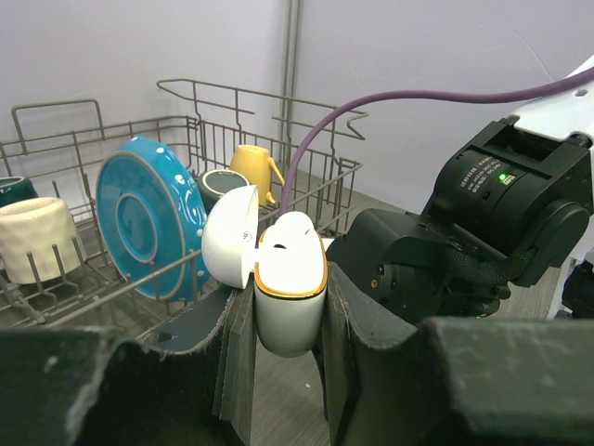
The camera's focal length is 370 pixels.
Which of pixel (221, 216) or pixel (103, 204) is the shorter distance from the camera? pixel (221, 216)
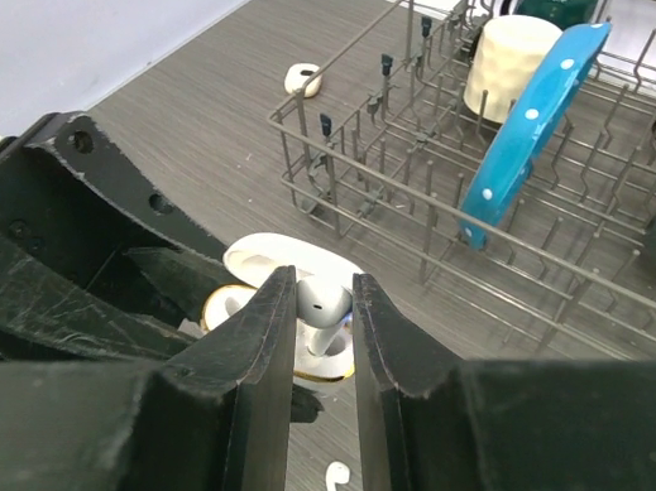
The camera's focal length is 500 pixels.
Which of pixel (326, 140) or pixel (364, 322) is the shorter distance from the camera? pixel (364, 322)
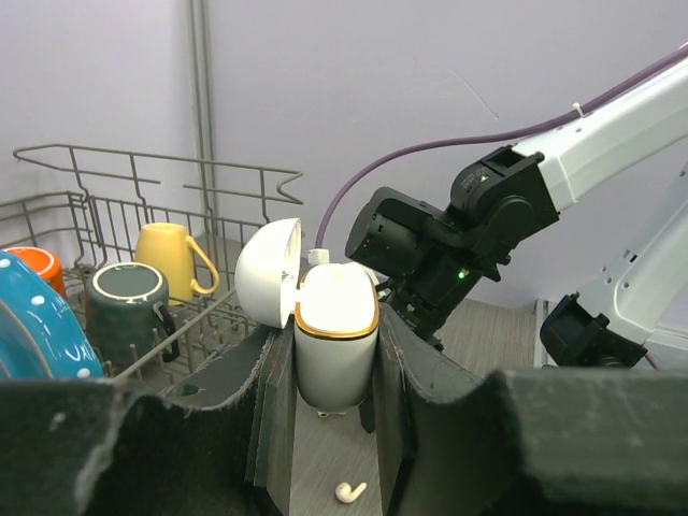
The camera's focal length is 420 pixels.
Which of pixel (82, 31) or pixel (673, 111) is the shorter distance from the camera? pixel (673, 111)
